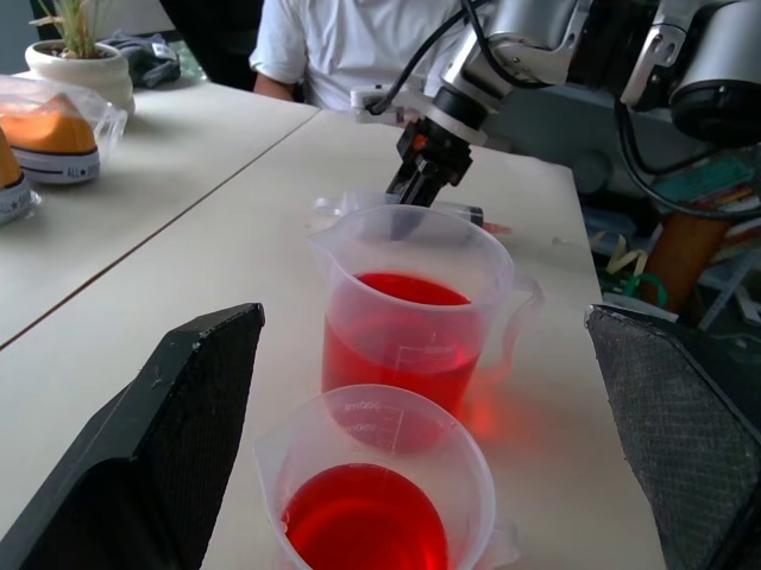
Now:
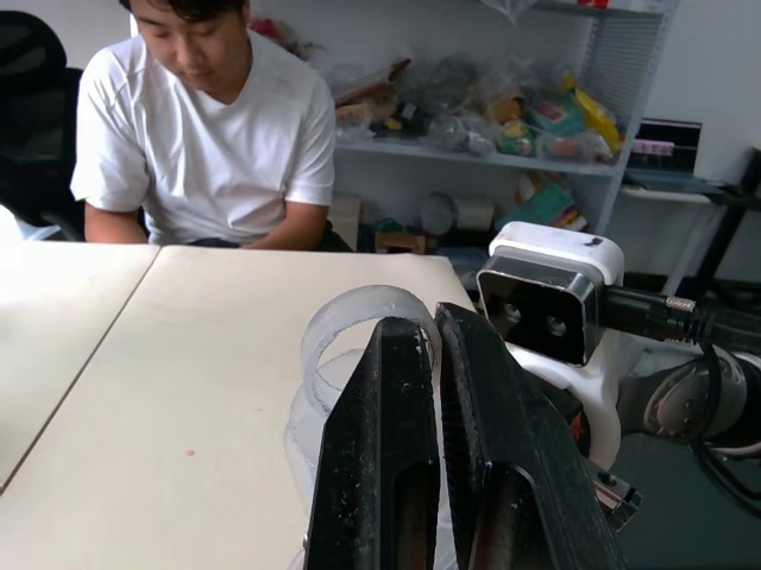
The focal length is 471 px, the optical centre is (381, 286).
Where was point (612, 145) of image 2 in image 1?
out of view
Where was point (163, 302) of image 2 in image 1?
[311, 141]
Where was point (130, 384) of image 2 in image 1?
[275, 180]
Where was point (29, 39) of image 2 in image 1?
out of view
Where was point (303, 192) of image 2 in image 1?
hidden
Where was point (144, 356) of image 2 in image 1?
[289, 168]
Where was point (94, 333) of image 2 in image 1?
[257, 147]
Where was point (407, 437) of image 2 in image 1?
on the gripper
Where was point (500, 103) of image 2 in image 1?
hidden
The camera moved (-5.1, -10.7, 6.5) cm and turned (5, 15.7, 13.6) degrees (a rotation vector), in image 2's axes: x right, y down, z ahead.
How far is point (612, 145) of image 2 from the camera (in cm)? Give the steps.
In image 1: out of view, so can't triangulate
Depth by eye ≈ 151.8 cm
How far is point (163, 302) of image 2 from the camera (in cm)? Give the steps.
In image 1: (311, 141)
Lens distortion: small
Corrected for the turn = (311, 141) rotated by (-5, -15.7, -13.6) degrees = (143, 211)
Disparity in y = 211 − 302 = -91 px
Pixels from centre = 211 − 286 = -75 px
Depth = (focal length × move down − pixels from centre × move ahead) / disparity = (471 × (-10.7) − (-75) × 6.5) / (-91) = (-5039.7 − (-487.5)) / (-91) = -4552.2 / (-91) = 50.0 cm
